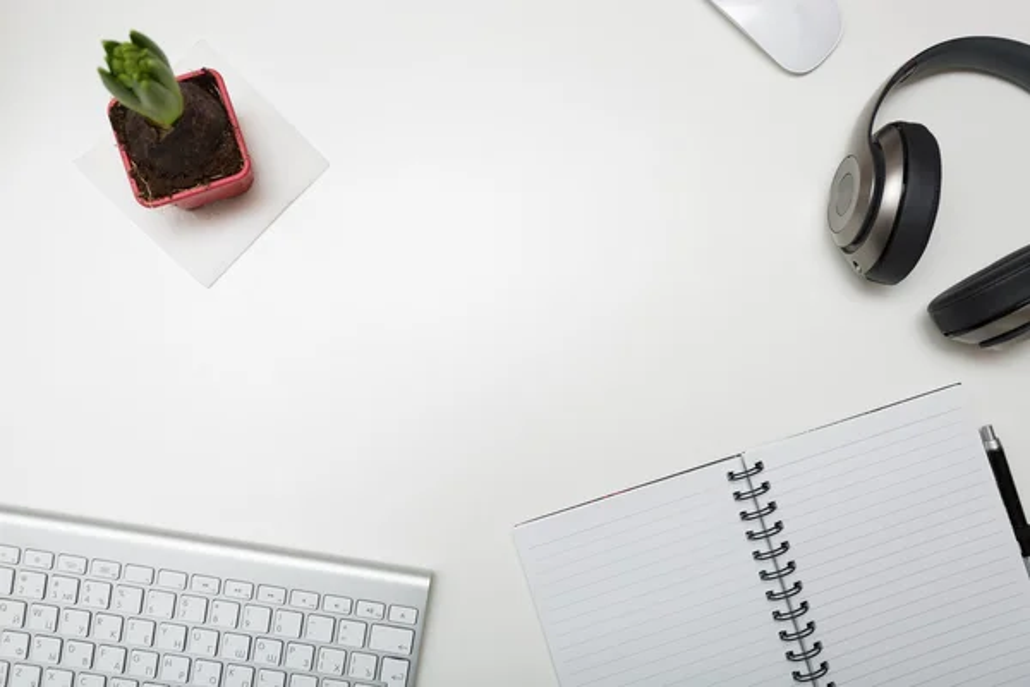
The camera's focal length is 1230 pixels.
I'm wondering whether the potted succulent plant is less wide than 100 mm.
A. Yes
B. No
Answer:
A. Yes
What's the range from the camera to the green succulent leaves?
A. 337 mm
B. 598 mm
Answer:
B. 598 mm
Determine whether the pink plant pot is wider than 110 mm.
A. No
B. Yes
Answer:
A. No
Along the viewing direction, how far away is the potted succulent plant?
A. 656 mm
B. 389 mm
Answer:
A. 656 mm
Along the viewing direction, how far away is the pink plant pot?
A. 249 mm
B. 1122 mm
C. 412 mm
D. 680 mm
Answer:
D. 680 mm
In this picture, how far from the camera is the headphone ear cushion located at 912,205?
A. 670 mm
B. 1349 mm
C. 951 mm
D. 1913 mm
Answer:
A. 670 mm
